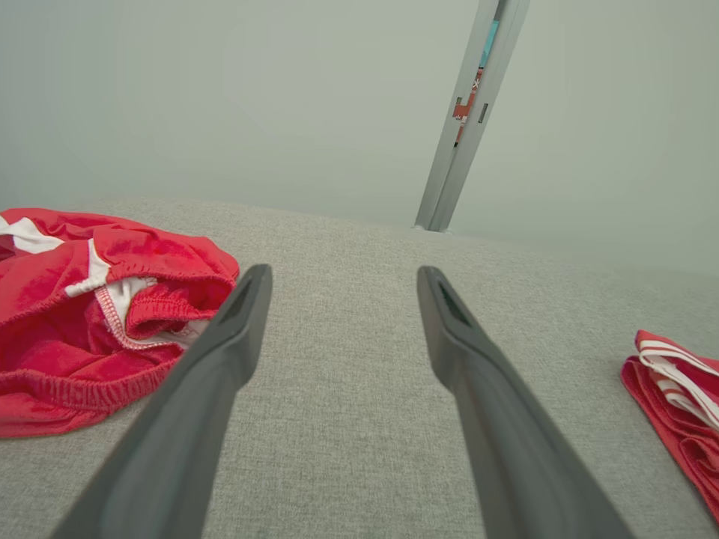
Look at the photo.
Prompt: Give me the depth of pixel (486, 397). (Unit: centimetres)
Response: 7.1

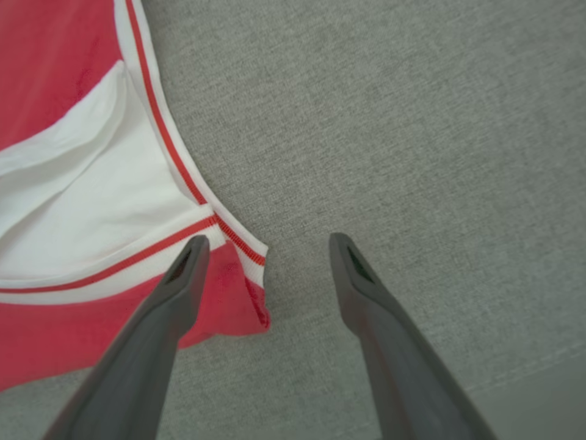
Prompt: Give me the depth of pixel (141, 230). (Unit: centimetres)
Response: 12.3

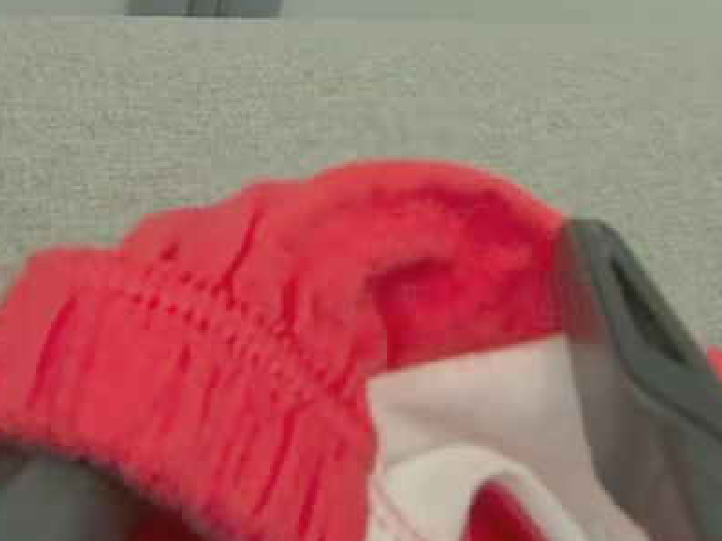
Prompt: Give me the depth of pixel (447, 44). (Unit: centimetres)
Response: 33.3

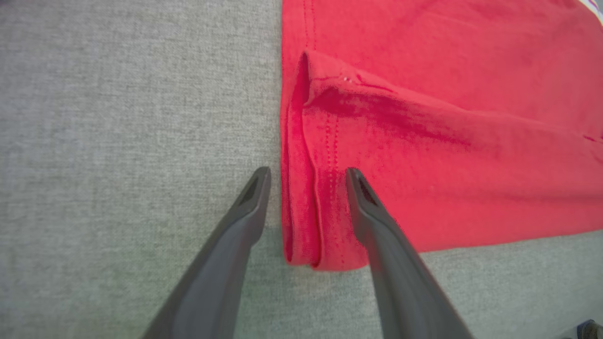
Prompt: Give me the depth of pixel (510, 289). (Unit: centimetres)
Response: 12.9

